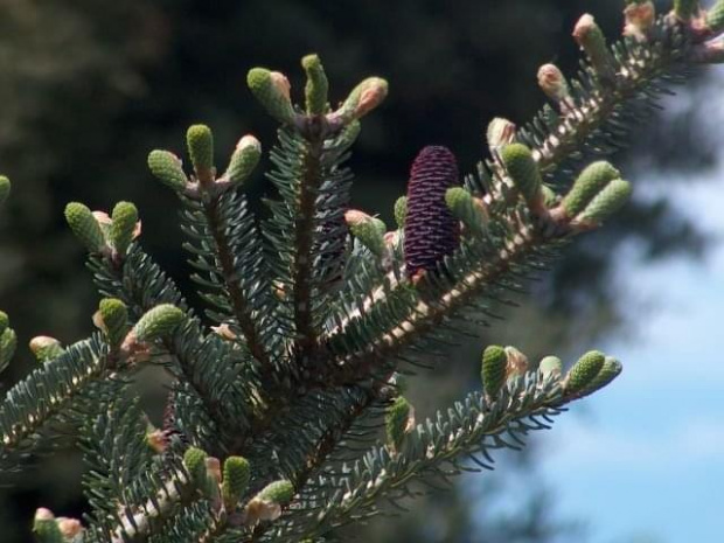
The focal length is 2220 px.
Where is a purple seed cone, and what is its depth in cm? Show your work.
Pixel: (430, 210)
Edges: (424, 270), (436, 146)
Apparent size = sqrt((436 - 424)^2 + (270 - 146)^2) = 125 px
True size ≈ 4.6 cm
Depth = focal length * true size / apparent size = 2220 * 4.6 / 125 = 81.7 cm
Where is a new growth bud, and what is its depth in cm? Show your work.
Pixel: (523, 173)
Edges: (510, 145), (538, 206)
Apparent size = sqrt((538 - 510)^2 + (206 - 145)^2) = 67 px
True size ≈ 2.3 cm
Depth = focal length * true size / apparent size = 2220 * 2.3 / 67 = 76.2 cm
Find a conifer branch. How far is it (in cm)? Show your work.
Pixel: (433, 451)
Edges: (267, 540), (559, 385)
Apparent size = sqrt((559 - 267)^2 + (540 - 385)^2) = 331 px
True size ≈ 12.7 cm
Depth = focal length * true size / apparent size = 2220 * 12.7 / 331 = 85.2 cm
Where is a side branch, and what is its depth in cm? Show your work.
Pixel: (306, 248)
Edges: (301, 353), (311, 143)
Apparent size = sqrt((311 - 301)^2 + (353 - 143)^2) = 210 px
True size ≈ 7.8 cm
Depth = focal length * true size / apparent size = 2220 * 7.8 / 210 = 82.5 cm
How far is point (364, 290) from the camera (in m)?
0.841
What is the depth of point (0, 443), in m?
0.836
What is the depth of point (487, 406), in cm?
84.9
